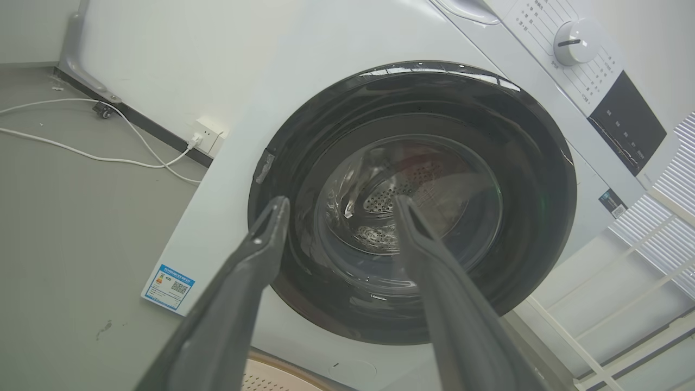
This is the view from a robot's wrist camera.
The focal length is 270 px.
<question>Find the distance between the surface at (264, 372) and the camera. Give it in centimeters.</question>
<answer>48.3 cm.</answer>
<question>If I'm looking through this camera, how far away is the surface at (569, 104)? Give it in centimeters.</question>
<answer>37.3 cm.</answer>
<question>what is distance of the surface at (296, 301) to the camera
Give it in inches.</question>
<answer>19.0 in.</answer>
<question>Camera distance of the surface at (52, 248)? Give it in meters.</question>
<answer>0.516 m.</answer>
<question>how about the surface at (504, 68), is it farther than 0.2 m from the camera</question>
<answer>Yes.</answer>
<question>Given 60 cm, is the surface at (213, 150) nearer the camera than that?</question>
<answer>No.</answer>
